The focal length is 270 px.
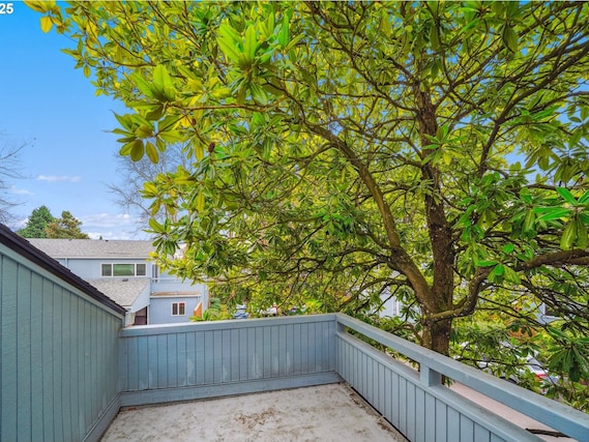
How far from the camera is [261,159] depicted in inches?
63.1

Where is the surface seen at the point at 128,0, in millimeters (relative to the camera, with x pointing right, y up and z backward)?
(-960, 1280, -1578)

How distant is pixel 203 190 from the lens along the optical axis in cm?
128

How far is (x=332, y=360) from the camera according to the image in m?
2.92

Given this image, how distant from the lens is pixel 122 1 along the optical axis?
160 cm

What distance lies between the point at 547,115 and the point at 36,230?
23.8m

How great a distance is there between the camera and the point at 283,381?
2747 mm

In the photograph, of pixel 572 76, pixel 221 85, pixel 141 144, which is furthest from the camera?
pixel 572 76

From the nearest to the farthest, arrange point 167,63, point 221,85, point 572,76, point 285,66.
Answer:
1. point 221,85
2. point 285,66
3. point 167,63
4. point 572,76

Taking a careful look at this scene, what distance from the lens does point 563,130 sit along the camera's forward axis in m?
1.60

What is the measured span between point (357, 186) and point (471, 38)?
1380mm

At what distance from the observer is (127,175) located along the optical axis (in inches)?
279

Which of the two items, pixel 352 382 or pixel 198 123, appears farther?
pixel 352 382

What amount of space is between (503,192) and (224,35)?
1.46 m

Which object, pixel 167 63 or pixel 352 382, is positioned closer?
pixel 167 63

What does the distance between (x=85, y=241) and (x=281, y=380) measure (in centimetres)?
1120

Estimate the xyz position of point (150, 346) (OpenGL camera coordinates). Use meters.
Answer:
(-1.33, -1.16, -2.52)

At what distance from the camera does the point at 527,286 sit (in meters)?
2.02

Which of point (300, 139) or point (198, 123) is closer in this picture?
point (198, 123)

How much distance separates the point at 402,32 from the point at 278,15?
2.38ft

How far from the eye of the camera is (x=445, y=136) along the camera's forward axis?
148 centimetres

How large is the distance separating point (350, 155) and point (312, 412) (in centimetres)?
223

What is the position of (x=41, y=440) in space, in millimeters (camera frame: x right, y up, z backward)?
(-1258, -1094, -1359)
